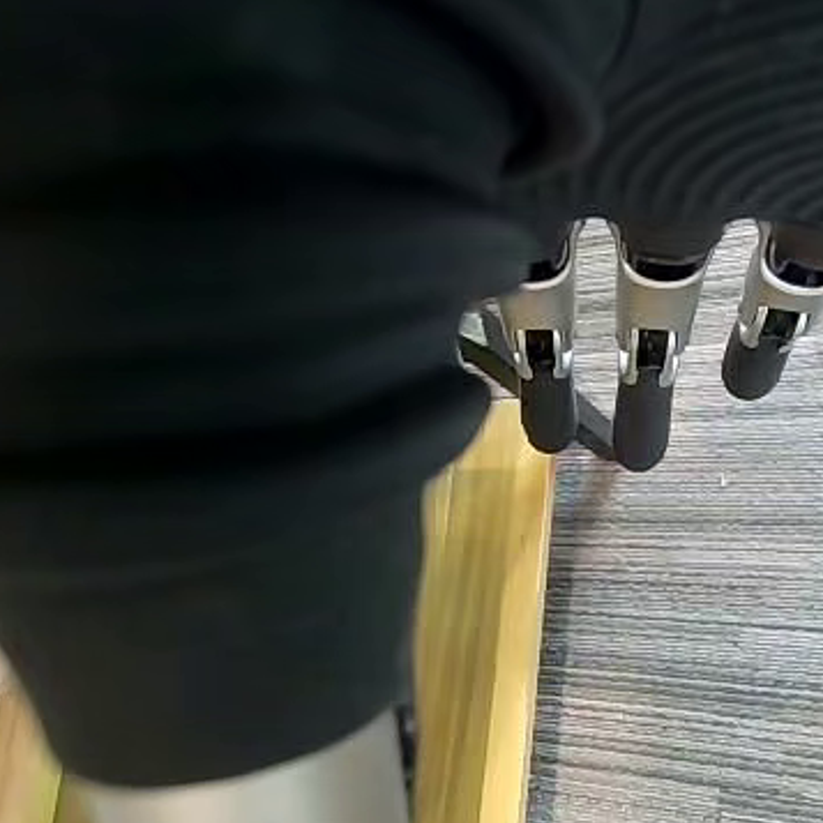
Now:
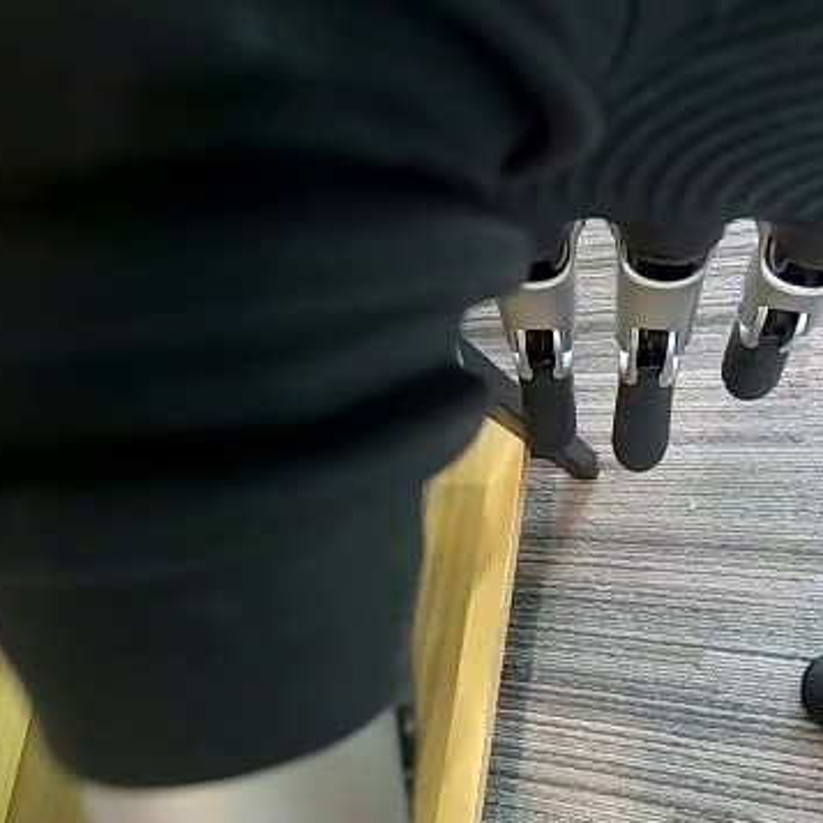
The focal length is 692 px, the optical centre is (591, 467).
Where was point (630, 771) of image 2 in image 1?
[671, 752]
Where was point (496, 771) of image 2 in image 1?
[536, 757]
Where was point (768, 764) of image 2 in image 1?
[813, 739]
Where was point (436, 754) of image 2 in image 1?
[479, 742]
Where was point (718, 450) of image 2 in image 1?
[748, 424]
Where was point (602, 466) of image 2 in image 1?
hidden
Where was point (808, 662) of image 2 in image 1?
out of view
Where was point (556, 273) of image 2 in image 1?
on the gripper
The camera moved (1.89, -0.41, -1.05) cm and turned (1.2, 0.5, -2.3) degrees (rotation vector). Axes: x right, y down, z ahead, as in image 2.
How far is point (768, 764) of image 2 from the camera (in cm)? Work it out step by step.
Same point in image 1: (813, 739)
Lens distortion: small
With the camera's turn undone = (813, 739) rotated by (-1.2, -0.5, 2.3) degrees = (797, 764)
Disparity in x = 797 - 768 = 29 px
Pixels from centre = 797 - 591 = 206 px
Depth = (focal length × move right - pixels from centre × move ahead) / disparity = (692 × 1.89 - 206 × (-1.05)) / 29 = (1307.88 - (-216.3)) / 29 = 1524.18 / 29 = 52.6 cm
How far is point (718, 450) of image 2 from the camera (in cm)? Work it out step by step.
Same point in image 1: (748, 424)
Lens distortion: small
With the camera's turn undone = (748, 424) rotated by (-1.2, -0.5, 2.3) degrees = (743, 445)
Disparity in x = 743 - 718 = 25 px
Pixels from centre = 743 - 591 = 152 px
Depth = (focal length × move right - pixels from centre × move ahead) / disparity = (692 × 1.89 - 152 × (-1.05)) / 25 = (1307.88 - (-159.6)) / 25 = 1467.48 / 25 = 58.7 cm
